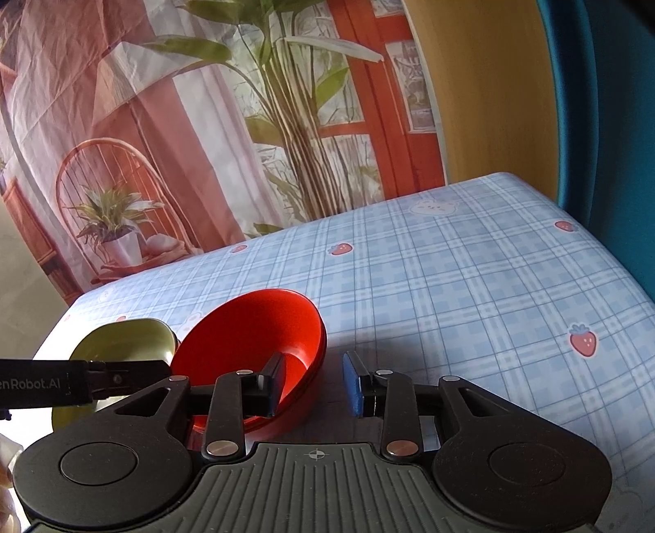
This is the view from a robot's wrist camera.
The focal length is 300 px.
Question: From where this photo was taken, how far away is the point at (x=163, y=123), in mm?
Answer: Its depth is about 463 millimetres.

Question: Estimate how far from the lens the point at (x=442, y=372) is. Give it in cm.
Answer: Depth: 19.9 centimetres.

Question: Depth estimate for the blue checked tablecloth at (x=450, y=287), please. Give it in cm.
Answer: Looks like 25.9 centimetres.

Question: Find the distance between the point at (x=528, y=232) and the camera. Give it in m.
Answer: It's roughly 0.274 metres from the lens.

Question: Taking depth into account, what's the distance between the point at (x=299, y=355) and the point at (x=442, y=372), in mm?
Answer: About 104 millimetres, straight-line.

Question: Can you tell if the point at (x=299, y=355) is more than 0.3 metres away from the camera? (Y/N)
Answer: N

